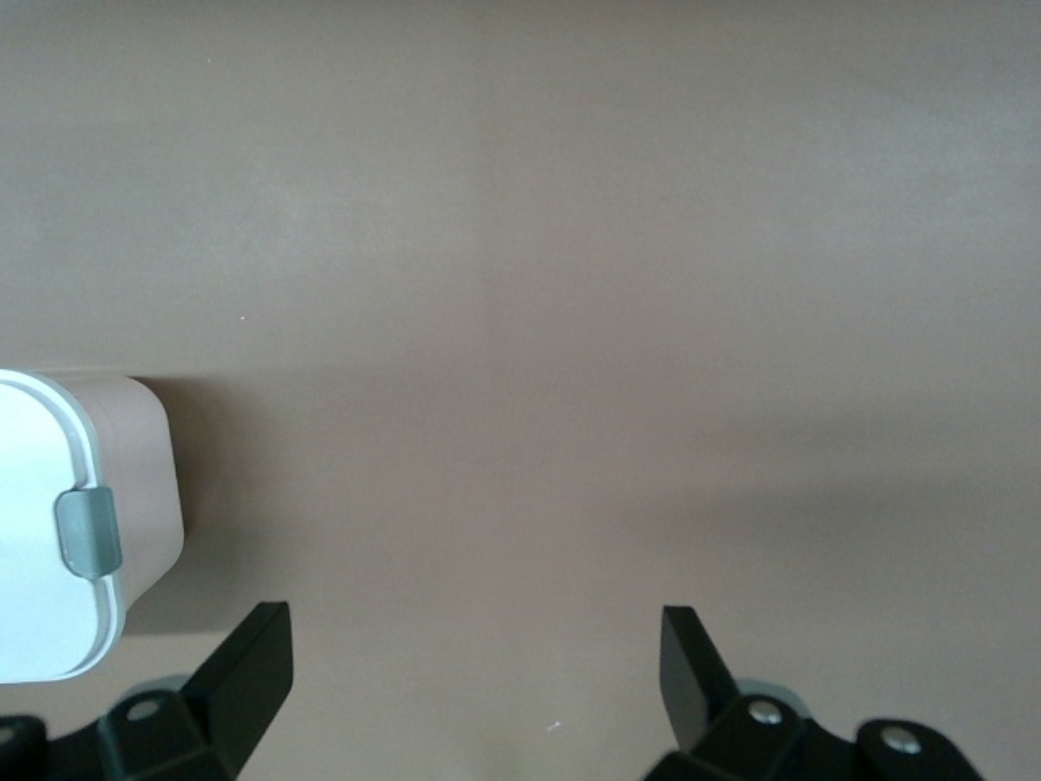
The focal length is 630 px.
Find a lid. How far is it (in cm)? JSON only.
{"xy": [59, 532], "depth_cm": 43.9}
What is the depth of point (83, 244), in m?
0.561
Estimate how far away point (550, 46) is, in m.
0.520
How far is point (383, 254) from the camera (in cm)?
55.3
